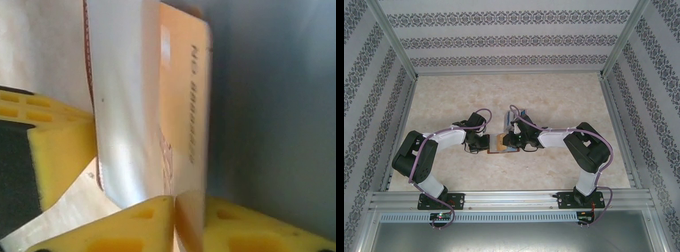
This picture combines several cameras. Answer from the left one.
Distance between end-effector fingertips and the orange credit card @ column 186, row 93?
The orange credit card @ column 186, row 93 is 1.3 inches away.
